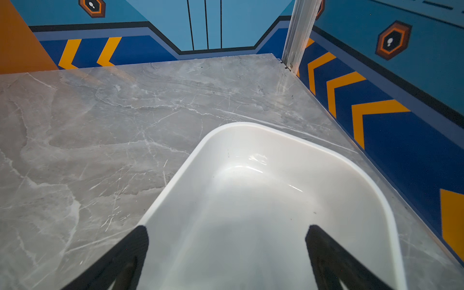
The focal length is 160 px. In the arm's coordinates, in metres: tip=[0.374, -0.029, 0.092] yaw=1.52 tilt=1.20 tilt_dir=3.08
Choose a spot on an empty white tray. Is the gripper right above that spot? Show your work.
Empty white tray: at (241, 124)
Going straight down, the gripper lands at: (224, 257)
Offset right in the image ≈ 0.019 m
Offset up in the image ≈ 0.105 m
Image right, in the arm's axes = (cos(yaw), sin(yaw)) = (cos(1.52), sin(1.52)) = (0.051, 0.999)
Image up, in the arm's axes = (-sin(yaw), cos(yaw)) = (-0.999, 0.051)
Move = offset right * image right + offset up * image up = 0.019 * (0.051, 0.999) + 0.105 * (-0.999, 0.051) = (-0.104, 0.024) m
New position = tip + move = (0.374, -0.029) + (-0.104, 0.024) = (0.270, -0.005) m
Length of the move = sqrt((-0.104)^2 + 0.024^2) = 0.107 m
Lined up (within 0.02 m)? 0.107 >= 0.02, so no
